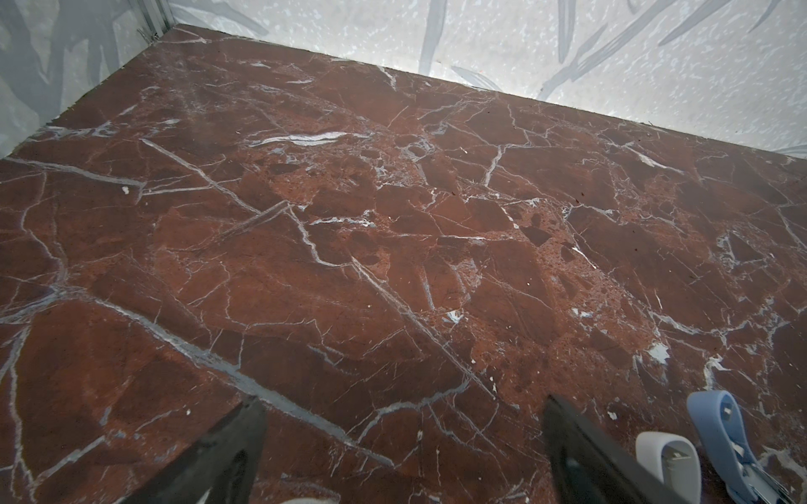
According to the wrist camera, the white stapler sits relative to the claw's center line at 0.08 meters down.
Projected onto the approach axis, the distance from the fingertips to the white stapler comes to 0.03 meters.
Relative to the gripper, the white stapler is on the right.
